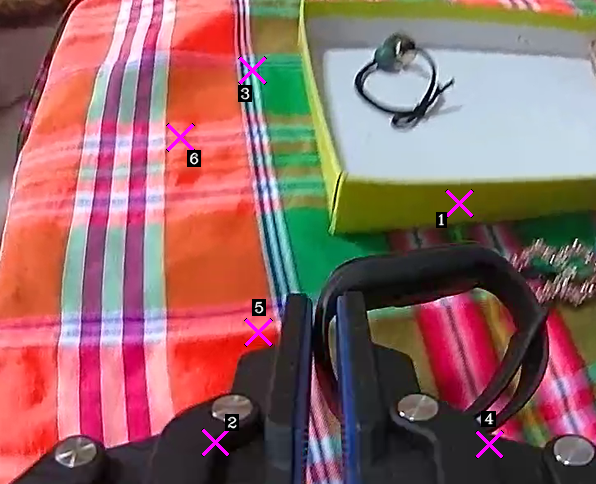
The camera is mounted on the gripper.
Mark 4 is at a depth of 7.0 centimeters.
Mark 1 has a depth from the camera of 20.7 centimeters.
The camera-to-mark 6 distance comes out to 24.4 centimeters.
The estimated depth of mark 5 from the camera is 18.8 centimeters.
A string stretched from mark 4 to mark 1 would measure 15.1 centimeters.
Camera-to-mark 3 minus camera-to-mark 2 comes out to 20.5 centimeters.
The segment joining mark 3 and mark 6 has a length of 6.8 centimeters.
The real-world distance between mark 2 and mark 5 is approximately 11.3 centimeters.
